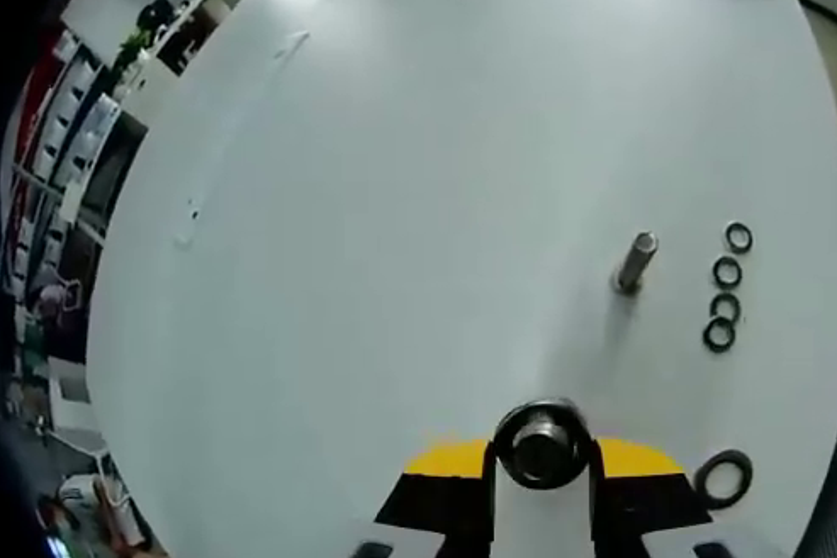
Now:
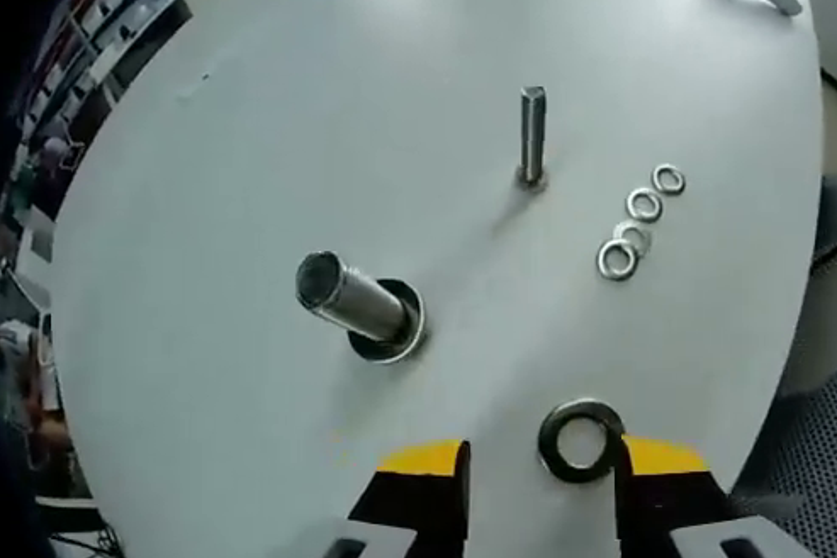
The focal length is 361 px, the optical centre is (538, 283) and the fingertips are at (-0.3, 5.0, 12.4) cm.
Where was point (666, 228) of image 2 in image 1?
[748, 287]
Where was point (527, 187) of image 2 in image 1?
[624, 292]
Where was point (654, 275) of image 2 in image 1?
[753, 336]
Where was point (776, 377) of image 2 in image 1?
out of view
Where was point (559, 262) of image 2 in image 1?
[672, 347]
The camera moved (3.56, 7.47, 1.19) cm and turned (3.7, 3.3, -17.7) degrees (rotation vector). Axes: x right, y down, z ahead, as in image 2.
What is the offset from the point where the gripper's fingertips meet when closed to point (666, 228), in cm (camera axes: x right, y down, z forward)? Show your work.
In image 1: (748, 287)
Lens distortion: too large to triangulate
Depth by eye ≈ 17.2 cm
Right of the camera ≈ 6.4 cm
Down from the camera ≈ -2.8 cm
Offset = (right, down, depth) − fingertips = (6.4, -2.8, 17.2) − (-0.3, 5.0, 12.4) = (6.7, -7.8, 4.8) cm
Is that point where the fingertips would close? no
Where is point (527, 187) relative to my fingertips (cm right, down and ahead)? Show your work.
In image 1: (624, 292)
Lens distortion: small
With the camera's turn undone = (624, 292) rotated by (-3.7, -3.3, 17.7) degrees = (593, 337)
Disparity in y = 337 − 187 = 150 px
Pixels from centre = 337 − 283 = 54 px
Depth = (focal length × move down − pixels from centre × move ahead) / disparity = (361 × 7.47 − 54 × 1.19) / 150 = (2696.67 − 64.26) / 150 = 2632.41 / 150 = 17.5 cm
Right of the camera = (x − centre x) × depth / focal length = (527 − 538) × 17.5 / 361 = -0.5 cm
Down from the camera = (y − centre y) × depth / focal length = (187 − 283) × 17.5 / 361 = -4.7 cm
Offset = (right, down, depth) − fingertips = (-0.5, -4.7, 17.5) − (-0.3, 5.0, 12.4) = (-0.2, -9.7, 5.1) cm
Is that point where the fingertips would close? no
